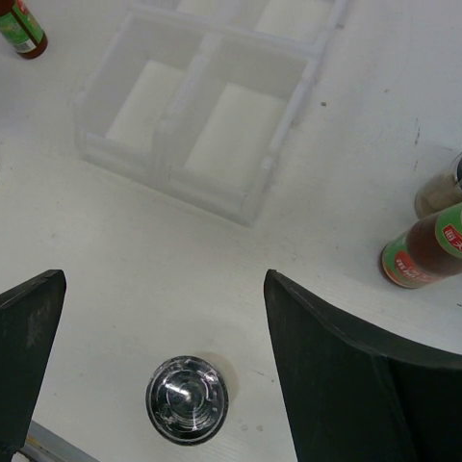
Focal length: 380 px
Prompt: how much left or right till im lined up with the grey-lidded shaker
Response: 1.3cm right

Prompt: For this image, determine the depth of the grey-lidded shaker.
Response: 27.4cm

